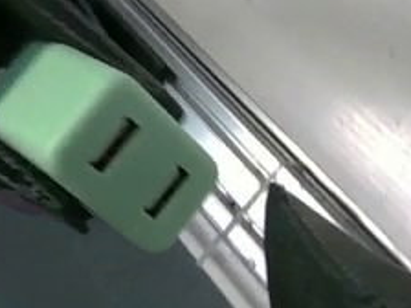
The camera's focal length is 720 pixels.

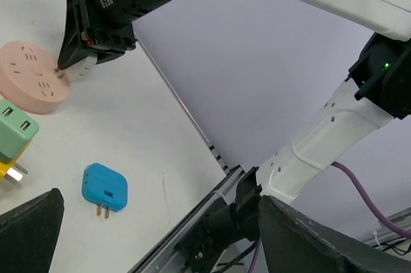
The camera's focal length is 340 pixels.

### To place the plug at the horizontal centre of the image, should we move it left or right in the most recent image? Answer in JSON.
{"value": "right"}

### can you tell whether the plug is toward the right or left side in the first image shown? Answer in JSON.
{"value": "left"}

